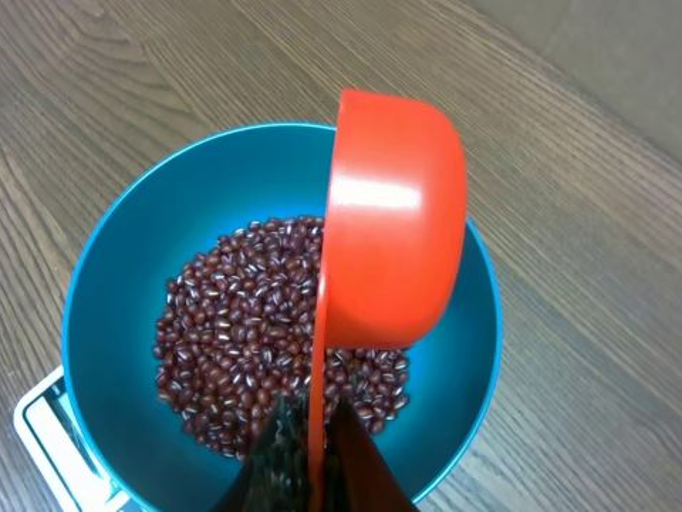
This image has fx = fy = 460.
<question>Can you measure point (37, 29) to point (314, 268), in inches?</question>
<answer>12.7 in</answer>
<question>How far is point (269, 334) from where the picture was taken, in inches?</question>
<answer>8.5 in</answer>
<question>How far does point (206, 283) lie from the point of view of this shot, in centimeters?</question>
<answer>22.7 cm</answer>
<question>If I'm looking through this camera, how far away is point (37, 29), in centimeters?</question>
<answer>36.0 cm</answer>
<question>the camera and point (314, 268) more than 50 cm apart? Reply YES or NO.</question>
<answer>NO</answer>
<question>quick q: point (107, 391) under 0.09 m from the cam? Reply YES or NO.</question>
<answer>NO</answer>
